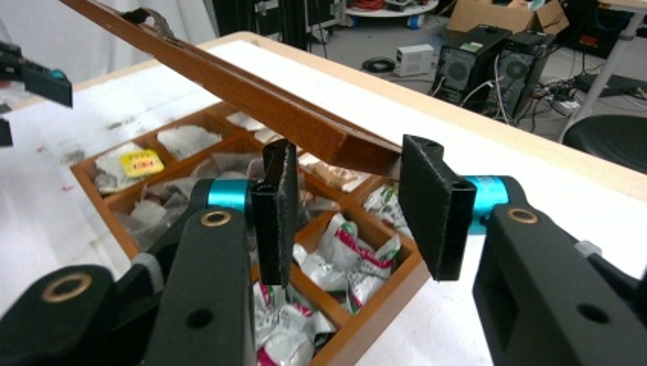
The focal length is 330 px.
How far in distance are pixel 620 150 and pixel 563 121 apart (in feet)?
3.48

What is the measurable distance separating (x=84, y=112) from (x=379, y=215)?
435 millimetres

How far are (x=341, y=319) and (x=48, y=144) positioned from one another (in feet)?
1.36

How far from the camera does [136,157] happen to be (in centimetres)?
27.5

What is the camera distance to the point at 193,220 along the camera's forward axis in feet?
0.24

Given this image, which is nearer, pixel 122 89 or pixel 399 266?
pixel 399 266

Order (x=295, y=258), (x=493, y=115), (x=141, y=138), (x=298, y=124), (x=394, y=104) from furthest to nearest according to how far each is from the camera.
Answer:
(x=493, y=115) → (x=394, y=104) → (x=141, y=138) → (x=295, y=258) → (x=298, y=124)

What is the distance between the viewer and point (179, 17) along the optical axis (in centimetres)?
172.6

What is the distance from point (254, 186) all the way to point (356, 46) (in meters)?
2.53

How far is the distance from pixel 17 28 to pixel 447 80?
1.79 meters

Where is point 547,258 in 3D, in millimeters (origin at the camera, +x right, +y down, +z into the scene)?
(42, 14, 62)

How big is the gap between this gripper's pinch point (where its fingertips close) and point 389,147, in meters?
0.03

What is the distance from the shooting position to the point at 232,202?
0.09 meters

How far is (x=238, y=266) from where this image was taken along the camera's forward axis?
0.06 m

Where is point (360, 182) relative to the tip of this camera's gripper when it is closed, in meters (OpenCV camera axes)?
(0.020, -0.009, 0.140)

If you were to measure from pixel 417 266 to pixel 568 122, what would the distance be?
1675 mm

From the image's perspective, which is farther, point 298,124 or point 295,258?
point 295,258

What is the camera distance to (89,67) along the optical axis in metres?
1.54

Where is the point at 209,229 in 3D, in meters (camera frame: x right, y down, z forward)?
(-0.024, 0.010, 0.071)

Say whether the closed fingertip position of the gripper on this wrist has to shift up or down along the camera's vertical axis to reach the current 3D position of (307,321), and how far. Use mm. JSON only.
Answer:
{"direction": "down", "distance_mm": 64}

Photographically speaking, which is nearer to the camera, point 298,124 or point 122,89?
point 298,124

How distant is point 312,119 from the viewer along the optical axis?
0.10m

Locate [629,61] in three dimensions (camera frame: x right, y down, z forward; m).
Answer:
(1.217, -0.485, 1.307)

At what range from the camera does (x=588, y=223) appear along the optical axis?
0.28 meters

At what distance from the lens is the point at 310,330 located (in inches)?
6.81

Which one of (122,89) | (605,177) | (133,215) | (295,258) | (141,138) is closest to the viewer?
(295,258)

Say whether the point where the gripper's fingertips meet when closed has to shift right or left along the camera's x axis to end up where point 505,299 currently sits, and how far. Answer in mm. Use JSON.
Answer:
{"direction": "right", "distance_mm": 33}
